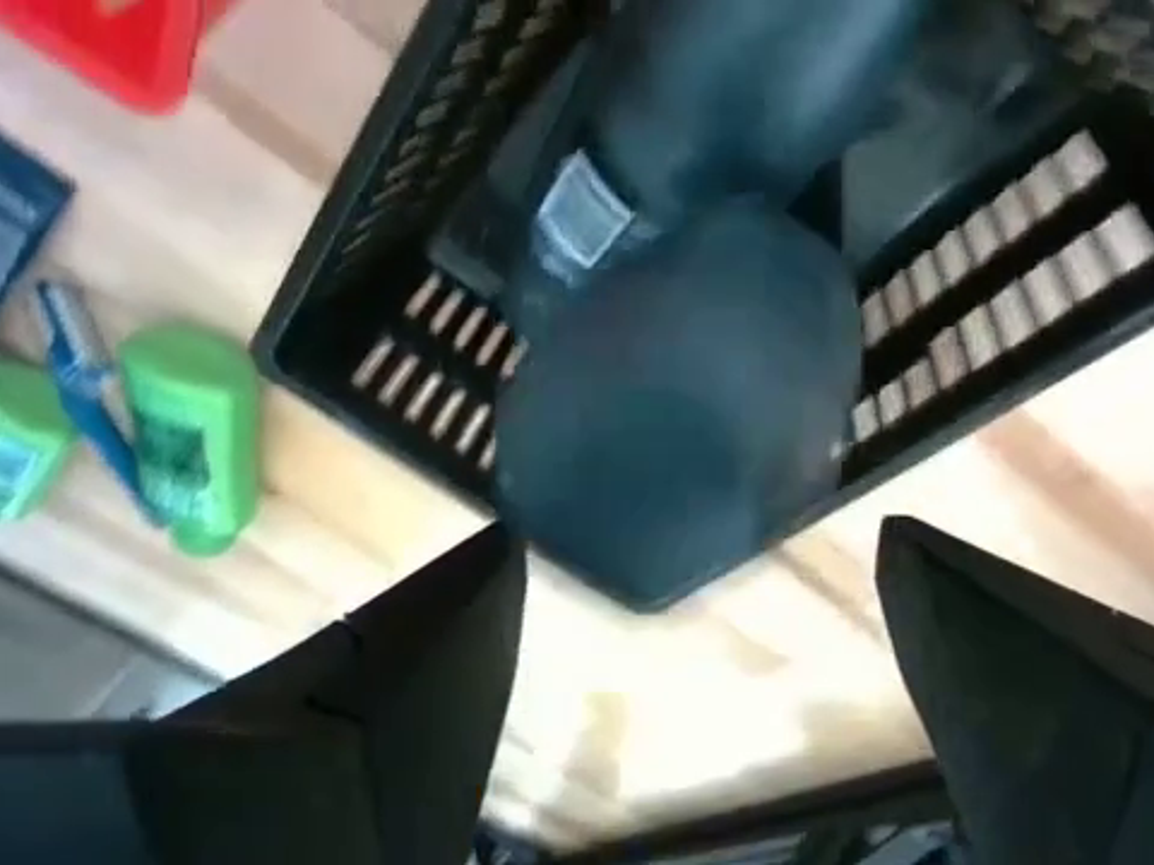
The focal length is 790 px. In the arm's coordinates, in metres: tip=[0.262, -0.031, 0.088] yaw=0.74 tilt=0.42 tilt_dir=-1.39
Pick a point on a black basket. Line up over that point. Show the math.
Black basket: at (1133, 207)
Spot straight below the gripper: (790, 237)
Offset right in the image ≈ 0.053 m
Offset up in the image ≈ 0.033 m
Image right, in the arm's axes = (cos(yaw), sin(yaw)) = (cos(0.74), sin(0.74)) = (0.738, 0.674)
Image up, in the arm's axes = (-sin(yaw), cos(yaw)) = (-0.674, 0.738)
Move = offset right · image right + offset up · image up = 0.053 · (0.738, 0.674) + 0.033 · (-0.674, 0.738) = (0.017, 0.060) m
Target = tip + move = (0.262, -0.031) + (0.017, 0.060) = (0.279, 0.029) m
Distance to move = √(0.017² + 0.060²) = 0.062 m
Lined up before the move (within 0.02 m)? 0.062 ≥ 0.02, so no
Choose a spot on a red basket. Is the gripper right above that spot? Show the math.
Red basket: at (123, 39)
Spot straight below the gripper: (790, 237)
Offset right in the image ≈ -0.109 m
Offset up in the image ≈ 0.051 m
Image right, in the arm's axes = (cos(yaw), sin(yaw)) = (cos(0.74), sin(0.74)) = (0.738, 0.674)
Image up, in the arm's axes = (-sin(yaw), cos(yaw)) = (-0.674, 0.738)
Move = offset right · image right + offset up · image up = -0.109 · (0.738, 0.674) + 0.051 · (-0.674, 0.738) = (-0.115, -0.036) m
Target = tip + move = (0.262, -0.031) + (-0.115, -0.036) = (0.147, -0.067) m
Distance to move = √((-0.115)² + (-0.036)²) = 0.121 m
Lined up (within 0.02 m)? 0.121 ≥ 0.02, so no
